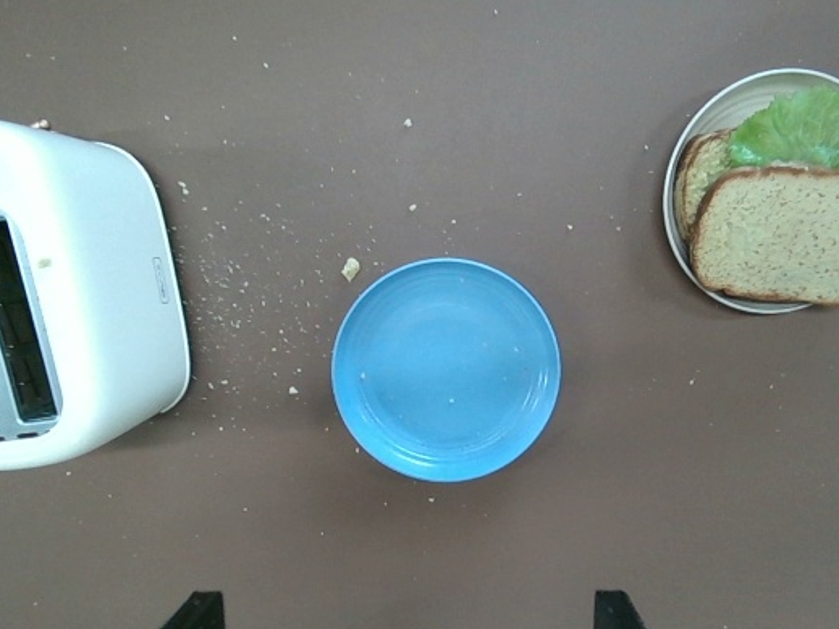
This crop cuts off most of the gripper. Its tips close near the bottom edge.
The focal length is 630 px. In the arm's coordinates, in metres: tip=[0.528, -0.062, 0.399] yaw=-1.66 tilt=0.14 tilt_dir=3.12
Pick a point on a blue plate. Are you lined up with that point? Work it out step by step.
Blue plate: pixel (448, 359)
Spot straight below the gripper: (435, 335)
Gap right in the picture ≈ 0.011 m
Gap up in the picture ≈ -0.023 m
Picture right, in the arm's axes = (cos(yaw), sin(yaw)) = (cos(-1.66), sin(-1.66)) = (-0.089, -0.996)
Picture up, in the arm's axes = (-sin(yaw), cos(yaw)) = (0.996, -0.089)
Move = gap right * picture right + gap up * picture up = 0.011 * (-0.089, -0.996) + (-0.023) * (0.996, -0.089) = (-0.024, -0.009) m
Goal = tip + move = (0.528, -0.062) + (-0.024, -0.009) = (0.504, -0.071) m
Length of the move = sqrt((-0.024)^2 + (-0.009)^2) = 0.026 m
Lined up (within 0.02 m)? 0.026 >= 0.02, so no
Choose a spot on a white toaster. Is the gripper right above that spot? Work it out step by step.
White toaster: pixel (60, 332)
Spot straight below the gripper: (435, 335)
Gap right in the picture ≈ -0.231 m
Gap up in the picture ≈ 0.035 m
Picture right, in the arm's axes = (cos(yaw), sin(yaw)) = (cos(-1.66), sin(-1.66)) = (-0.089, -0.996)
Picture up, in the arm's axes = (-sin(yaw), cos(yaw)) = (0.996, -0.089)
Move = gap right * picture right + gap up * picture up = -0.231 * (-0.089, -0.996) + 0.035 * (0.996, -0.089) = (0.055, 0.227) m
Goal = tip + move = (0.528, -0.062) + (0.055, 0.227) = (0.583, 0.165) m
Length of the move = sqrt(0.055^2 + 0.227^2) = 0.234 m
Lined up (within 0.02 m)? 0.234 >= 0.02, so no
